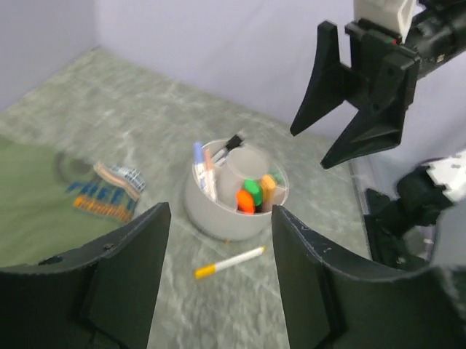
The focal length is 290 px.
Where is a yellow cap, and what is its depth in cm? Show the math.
Pixel: (207, 270)
Opposite edges: (194, 275), (214, 268)
Apparent size = √((214 - 194)² + (275 - 268)²) = 21 px
True size ≈ 3.0 cm
Depth = focal length · true size / apparent size = 290 · 3.0 / 21 = 41.4 cm
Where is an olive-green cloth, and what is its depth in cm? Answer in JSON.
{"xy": [42, 181], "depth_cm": 39.3}
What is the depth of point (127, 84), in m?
0.64
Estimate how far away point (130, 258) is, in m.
0.09
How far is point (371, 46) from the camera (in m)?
0.25
